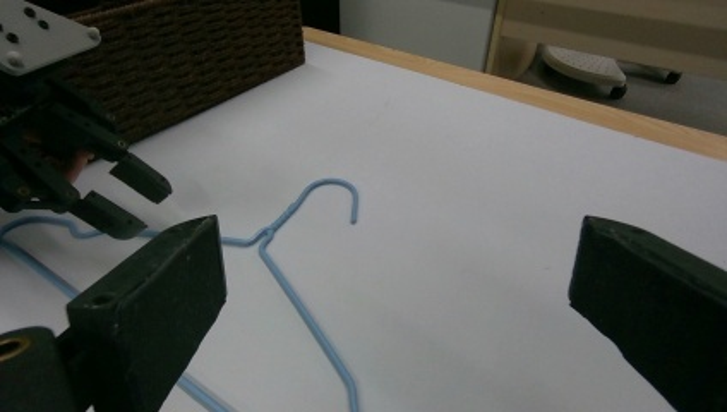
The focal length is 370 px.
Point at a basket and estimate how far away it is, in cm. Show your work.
Location: (187, 52)
Edge pixels: (69, 71), (285, 71)
Size in the image = 285 − 69 = 216 px
Physical size ≈ 23.8 cm
Depth = focal length × physical size ÷ size in the image = 370 × 23.8 ÷ 216 = 40.8 cm
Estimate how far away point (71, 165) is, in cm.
25.8
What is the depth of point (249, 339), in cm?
22.6
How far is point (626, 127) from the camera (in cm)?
39.4
